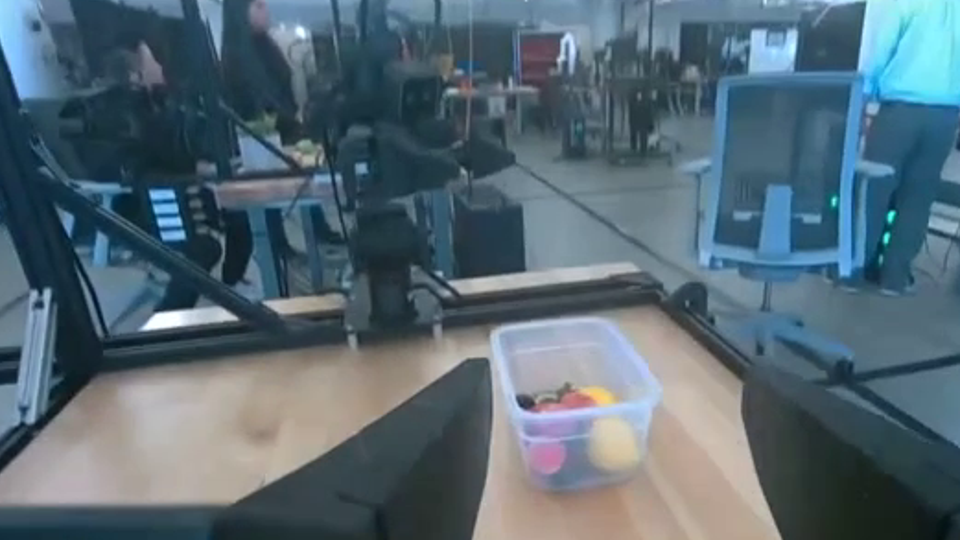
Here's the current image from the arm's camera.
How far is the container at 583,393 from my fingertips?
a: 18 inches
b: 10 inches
a
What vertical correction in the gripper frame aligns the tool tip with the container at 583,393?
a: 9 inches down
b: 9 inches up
a
